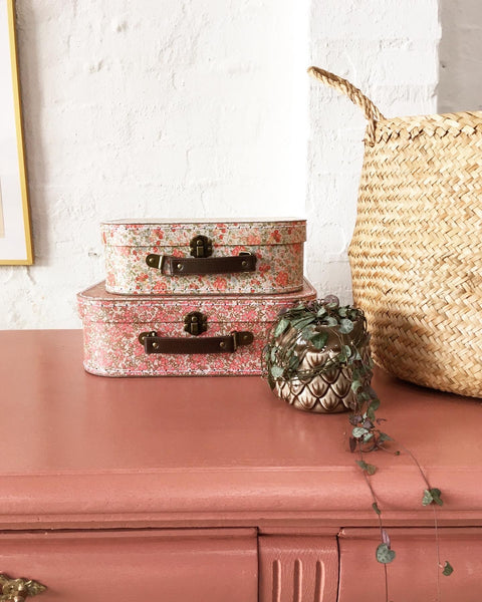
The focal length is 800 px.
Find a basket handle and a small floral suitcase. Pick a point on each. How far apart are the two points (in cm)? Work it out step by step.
Basket handle: at (352, 96), depth ≈ 95.9 cm
Small floral suitcase: at (178, 331), depth ≈ 99.4 cm
Gap in the image plane ≈ 35.4 cm
Depth gap = 99.4 - 95.9 = 3.5 cm
Distance = sqrt(gap in the image plane^2 + depth gap^2) = sqrt(35.4^2 + 3.5^2) = 35.6 cm
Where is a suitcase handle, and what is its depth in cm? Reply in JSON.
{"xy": [194, 343], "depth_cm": 98.4}
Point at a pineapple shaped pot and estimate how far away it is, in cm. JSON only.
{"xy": [319, 356], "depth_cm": 87.5}
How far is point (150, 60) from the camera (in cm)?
127.4
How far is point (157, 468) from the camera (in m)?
0.776
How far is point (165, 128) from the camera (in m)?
1.295
